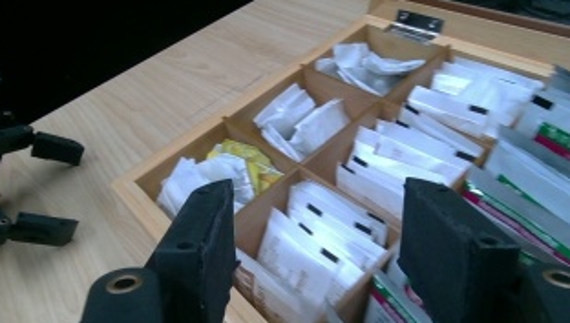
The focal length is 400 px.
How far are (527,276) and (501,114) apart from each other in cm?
17.0

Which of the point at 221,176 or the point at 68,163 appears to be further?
the point at 68,163

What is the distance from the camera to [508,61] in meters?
0.244

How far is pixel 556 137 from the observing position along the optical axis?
7.33 inches

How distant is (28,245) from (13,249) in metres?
0.012

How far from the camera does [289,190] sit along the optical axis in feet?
0.692

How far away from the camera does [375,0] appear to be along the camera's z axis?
312 millimetres

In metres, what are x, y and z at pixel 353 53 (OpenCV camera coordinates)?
(0.050, -0.078, 0.293)

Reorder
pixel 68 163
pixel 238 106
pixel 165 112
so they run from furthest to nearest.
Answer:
pixel 165 112 > pixel 68 163 > pixel 238 106

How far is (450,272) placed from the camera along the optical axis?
0.257 feet

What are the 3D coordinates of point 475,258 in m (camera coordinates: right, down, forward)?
(0.035, 0.018, 0.071)

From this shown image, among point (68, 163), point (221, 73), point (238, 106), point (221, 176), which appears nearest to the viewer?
point (221, 176)

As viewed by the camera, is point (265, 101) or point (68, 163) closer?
point (265, 101)

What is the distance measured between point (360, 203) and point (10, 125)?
12.34 inches

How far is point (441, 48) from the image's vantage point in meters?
0.269

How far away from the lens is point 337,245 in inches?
7.34

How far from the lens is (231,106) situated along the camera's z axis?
0.262 m

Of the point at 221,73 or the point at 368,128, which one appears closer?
the point at 368,128

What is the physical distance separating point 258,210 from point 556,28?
0.665 feet

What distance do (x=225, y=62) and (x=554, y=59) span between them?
319 millimetres

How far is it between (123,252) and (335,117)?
18.1 cm

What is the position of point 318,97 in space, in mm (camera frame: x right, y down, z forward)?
(23, -44, 278)

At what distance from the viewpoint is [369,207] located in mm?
196
